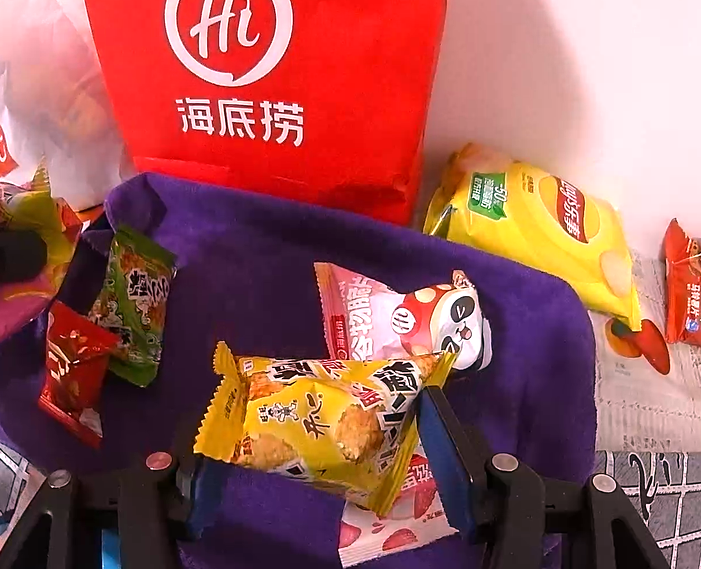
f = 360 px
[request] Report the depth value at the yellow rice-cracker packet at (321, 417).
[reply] About 3.6 inches from the camera.
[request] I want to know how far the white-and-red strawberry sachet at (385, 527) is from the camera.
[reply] It's about 5.0 inches away.
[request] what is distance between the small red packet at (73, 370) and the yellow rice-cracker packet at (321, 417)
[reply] 5.4 inches or so.
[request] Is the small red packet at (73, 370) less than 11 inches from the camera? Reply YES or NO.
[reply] YES
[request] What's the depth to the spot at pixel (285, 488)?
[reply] 5.6 inches, roughly.
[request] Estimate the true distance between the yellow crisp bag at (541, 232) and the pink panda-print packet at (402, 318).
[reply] Close to 5.3 inches.
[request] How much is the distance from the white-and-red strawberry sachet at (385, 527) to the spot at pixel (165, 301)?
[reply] Looks like 6.7 inches.
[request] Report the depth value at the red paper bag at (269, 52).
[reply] It's about 6.1 inches away.
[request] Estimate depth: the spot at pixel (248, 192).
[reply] I'd say 9.0 inches.
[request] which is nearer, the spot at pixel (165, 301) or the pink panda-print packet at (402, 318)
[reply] The nearer one is the pink panda-print packet at (402, 318).
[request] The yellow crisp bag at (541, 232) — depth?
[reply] The camera is 8.5 inches from the yellow crisp bag at (541, 232).
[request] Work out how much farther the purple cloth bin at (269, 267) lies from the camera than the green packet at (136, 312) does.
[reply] 2.5 inches more distance.
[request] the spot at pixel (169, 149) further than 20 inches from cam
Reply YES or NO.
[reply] NO
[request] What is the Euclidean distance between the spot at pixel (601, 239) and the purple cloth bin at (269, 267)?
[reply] 9.7 inches
